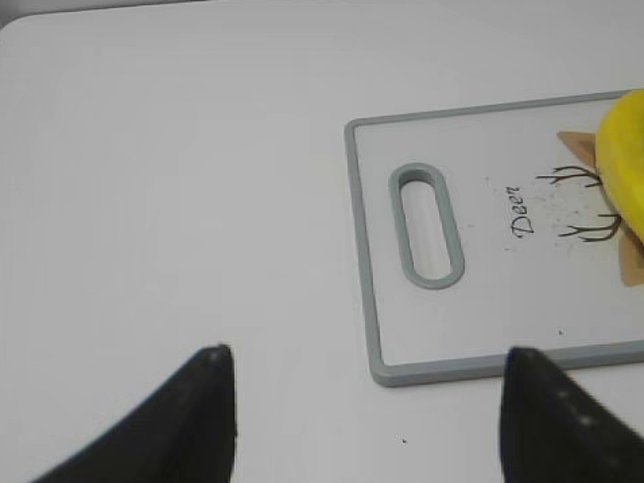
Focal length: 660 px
Input: Can you tell how far pixel (298, 281) is from the camera? Tell me briefly.
Output: Roughly 43.4 centimeters from the viewpoint.
Input: Pixel (364, 182) is how far from the camera? Answer in a sentence.
Output: That's 48.0 centimeters.
Input: Could you estimate how far pixel (598, 203) is from the camera? Answer in a sentence.
Output: The camera is 44.1 centimeters from pixel (598, 203).
Input: So is pixel (81, 214) further from the camera than 90 centimeters, would you say?
Output: nope
Input: Range to pixel (431, 452)? Answer in a sentence.
Output: It's about 35.2 centimeters away.
Input: Between pixel (59, 386) and pixel (101, 15), which is nearer the lens? Tell me briefly.
Output: Pixel (59, 386).
Input: Distance, pixel (81, 214) to pixel (59, 386)? Answer in a sentence.
Output: They're about 14.1 centimeters apart.
